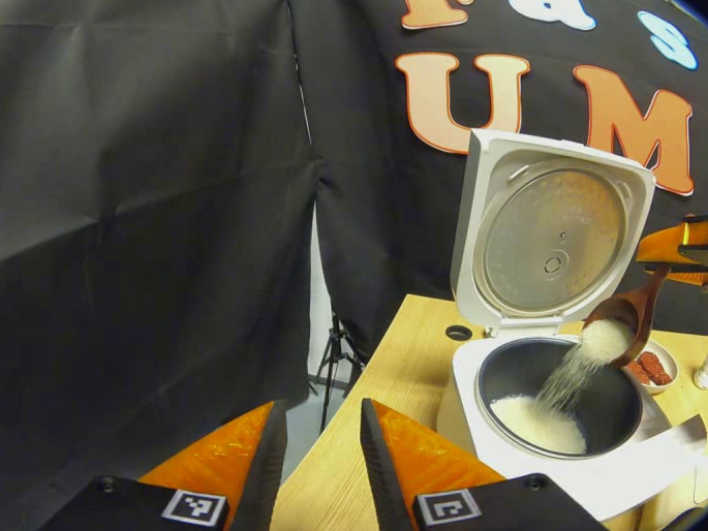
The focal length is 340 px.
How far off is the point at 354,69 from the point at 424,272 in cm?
69.0

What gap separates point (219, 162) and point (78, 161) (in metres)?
0.30

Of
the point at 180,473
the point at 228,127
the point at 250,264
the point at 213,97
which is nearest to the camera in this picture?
the point at 180,473

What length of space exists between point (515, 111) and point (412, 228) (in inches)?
18.30

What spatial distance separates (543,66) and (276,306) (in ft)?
3.29

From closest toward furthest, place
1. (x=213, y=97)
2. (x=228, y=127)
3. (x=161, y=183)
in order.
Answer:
(x=161, y=183), (x=213, y=97), (x=228, y=127)

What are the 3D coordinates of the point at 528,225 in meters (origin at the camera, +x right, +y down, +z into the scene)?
(0.182, -0.047, 0.307)

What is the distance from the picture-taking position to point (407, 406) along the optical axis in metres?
0.46

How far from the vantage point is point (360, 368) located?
1.17 meters

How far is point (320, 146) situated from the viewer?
882 millimetres

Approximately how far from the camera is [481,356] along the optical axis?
0.34 meters

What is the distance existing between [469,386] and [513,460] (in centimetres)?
10.4

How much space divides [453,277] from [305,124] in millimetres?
738

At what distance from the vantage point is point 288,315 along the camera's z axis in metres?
0.97

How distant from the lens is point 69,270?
0.32 meters

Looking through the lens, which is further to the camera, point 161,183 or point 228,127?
point 228,127

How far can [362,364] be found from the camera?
114.8cm

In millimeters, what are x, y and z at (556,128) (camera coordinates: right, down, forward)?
(485, -364, 609)

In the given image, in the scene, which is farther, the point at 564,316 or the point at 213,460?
the point at 564,316

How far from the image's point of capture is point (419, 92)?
735 mm

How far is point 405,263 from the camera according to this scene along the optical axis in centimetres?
97.6

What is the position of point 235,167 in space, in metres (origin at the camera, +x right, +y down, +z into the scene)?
(-0.242, -0.233, 0.626)

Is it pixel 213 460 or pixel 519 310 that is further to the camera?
pixel 519 310
